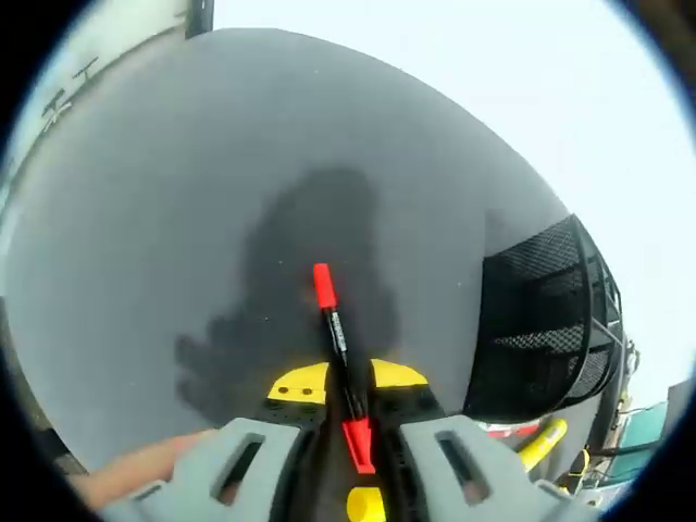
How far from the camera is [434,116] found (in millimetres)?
254

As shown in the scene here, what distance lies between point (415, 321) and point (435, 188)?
0.402ft

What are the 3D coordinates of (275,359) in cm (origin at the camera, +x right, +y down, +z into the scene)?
(-4.2, 5.2, 11.1)

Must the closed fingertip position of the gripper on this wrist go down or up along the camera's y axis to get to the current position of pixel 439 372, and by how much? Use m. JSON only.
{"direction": "down", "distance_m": 0.025}

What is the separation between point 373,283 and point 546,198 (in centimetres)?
41.5

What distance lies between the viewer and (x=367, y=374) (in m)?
0.121

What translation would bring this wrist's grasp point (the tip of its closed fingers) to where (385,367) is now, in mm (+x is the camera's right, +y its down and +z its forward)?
(17, -2, -27)

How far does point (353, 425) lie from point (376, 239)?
11.7 cm

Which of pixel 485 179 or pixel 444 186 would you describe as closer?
pixel 444 186

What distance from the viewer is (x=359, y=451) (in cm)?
9.6

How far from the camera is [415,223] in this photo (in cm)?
17.2

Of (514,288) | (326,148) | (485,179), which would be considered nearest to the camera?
(514,288)

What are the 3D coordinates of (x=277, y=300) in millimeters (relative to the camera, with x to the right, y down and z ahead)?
(-42, 21, 122)

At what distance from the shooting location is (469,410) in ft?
0.413

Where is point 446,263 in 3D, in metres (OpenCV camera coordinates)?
(0.072, 0.001, 0.168)

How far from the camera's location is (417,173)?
0.636ft

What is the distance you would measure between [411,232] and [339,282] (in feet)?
0.226

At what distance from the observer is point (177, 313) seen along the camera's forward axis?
100 mm

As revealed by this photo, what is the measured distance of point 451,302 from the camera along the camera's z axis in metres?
0.158

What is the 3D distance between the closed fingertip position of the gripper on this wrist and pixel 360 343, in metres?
0.008

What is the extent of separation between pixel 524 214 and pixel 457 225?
6.20 inches

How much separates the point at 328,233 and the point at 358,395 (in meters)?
0.099

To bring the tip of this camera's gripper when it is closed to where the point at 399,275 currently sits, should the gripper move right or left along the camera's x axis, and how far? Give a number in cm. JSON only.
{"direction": "right", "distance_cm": 3.3}

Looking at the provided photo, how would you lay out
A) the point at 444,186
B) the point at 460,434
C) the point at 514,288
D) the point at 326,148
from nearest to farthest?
the point at 460,434
the point at 514,288
the point at 326,148
the point at 444,186

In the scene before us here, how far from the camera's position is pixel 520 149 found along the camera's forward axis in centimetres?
32.8

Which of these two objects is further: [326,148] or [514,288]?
[326,148]
